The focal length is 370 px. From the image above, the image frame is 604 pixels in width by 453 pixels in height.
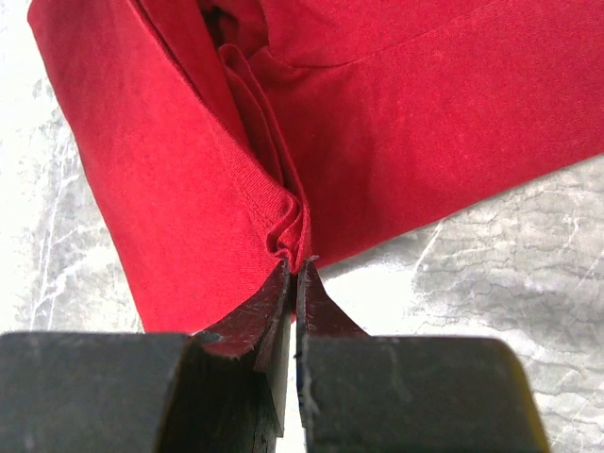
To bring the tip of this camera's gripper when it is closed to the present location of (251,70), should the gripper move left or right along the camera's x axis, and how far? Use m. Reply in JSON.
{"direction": "left", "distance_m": 0.024}

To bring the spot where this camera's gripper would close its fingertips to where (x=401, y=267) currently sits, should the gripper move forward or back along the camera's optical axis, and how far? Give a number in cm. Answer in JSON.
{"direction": "forward", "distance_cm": 3.7}

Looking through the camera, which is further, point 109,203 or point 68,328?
point 68,328

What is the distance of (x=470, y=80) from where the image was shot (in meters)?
0.153

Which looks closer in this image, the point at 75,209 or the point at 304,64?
the point at 304,64

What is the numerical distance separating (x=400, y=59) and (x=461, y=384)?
6.31 inches

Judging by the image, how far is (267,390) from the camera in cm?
6.8

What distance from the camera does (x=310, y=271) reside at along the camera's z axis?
13.3 cm

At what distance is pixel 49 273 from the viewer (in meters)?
0.361

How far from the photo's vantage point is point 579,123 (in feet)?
0.456

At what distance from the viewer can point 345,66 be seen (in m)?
0.176

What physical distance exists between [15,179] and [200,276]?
271mm

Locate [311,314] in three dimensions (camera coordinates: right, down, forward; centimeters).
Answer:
(0.1, 2.2, 9.2)

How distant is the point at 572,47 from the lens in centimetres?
13.5

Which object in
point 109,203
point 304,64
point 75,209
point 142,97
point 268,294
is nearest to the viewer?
point 268,294

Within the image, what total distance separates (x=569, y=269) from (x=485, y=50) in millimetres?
96

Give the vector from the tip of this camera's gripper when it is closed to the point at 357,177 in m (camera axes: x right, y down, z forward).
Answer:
(0.029, -0.041, 0.034)

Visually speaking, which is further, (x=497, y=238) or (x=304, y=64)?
(x=304, y=64)

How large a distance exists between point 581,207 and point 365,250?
95 millimetres

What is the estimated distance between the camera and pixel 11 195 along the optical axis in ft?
1.242

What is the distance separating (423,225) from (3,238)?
44.9cm

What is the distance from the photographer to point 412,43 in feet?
0.523

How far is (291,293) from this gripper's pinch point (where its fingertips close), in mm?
31

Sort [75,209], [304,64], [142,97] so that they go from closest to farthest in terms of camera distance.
[304,64]
[142,97]
[75,209]

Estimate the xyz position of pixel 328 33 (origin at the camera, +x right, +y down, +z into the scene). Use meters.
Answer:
(0.009, -0.091, 0.175)

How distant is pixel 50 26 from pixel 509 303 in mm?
353

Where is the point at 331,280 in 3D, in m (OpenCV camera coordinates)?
(0.012, 0.031, 0.208)
